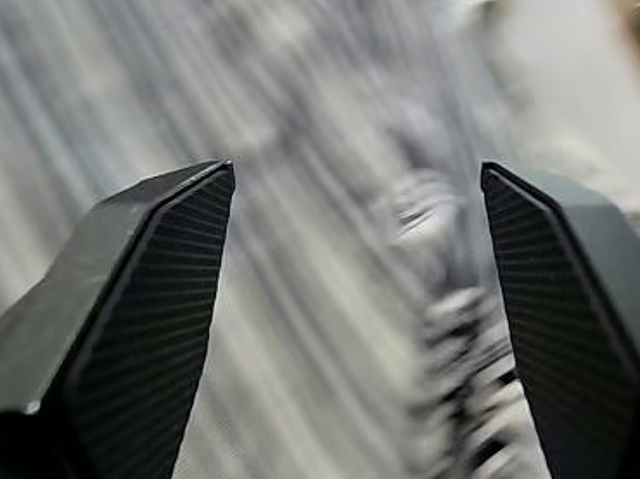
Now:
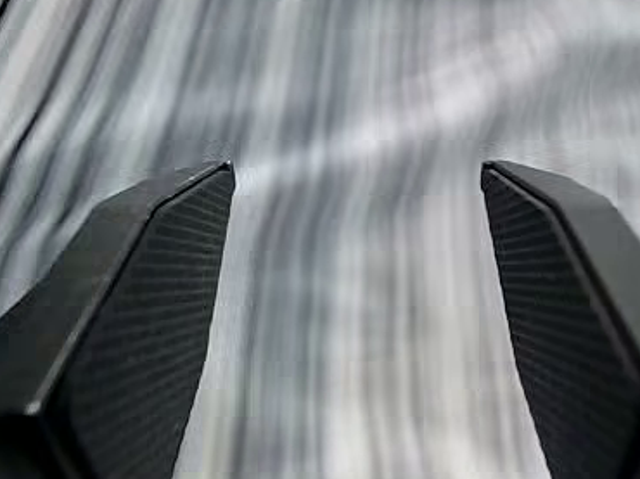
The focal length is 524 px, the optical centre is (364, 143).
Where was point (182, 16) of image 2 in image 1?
out of view
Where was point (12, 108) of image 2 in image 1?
out of view
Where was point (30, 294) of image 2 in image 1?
on the gripper
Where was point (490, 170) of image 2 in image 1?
on the gripper
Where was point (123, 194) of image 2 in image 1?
on the gripper
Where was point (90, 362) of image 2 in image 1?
on the gripper
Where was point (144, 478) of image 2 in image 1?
on the gripper
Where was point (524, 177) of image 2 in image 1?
on the gripper
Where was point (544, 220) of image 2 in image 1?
on the gripper
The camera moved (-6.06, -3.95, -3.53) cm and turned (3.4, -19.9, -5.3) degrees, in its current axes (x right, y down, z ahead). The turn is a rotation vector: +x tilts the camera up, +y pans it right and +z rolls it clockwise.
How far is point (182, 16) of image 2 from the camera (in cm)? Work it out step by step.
Match in image 1: out of view, so can't triangulate
Depth ≈ 18.6 cm
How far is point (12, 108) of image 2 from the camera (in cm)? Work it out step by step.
Match in image 1: out of view, so can't triangulate
Depth ≈ 15.2 cm
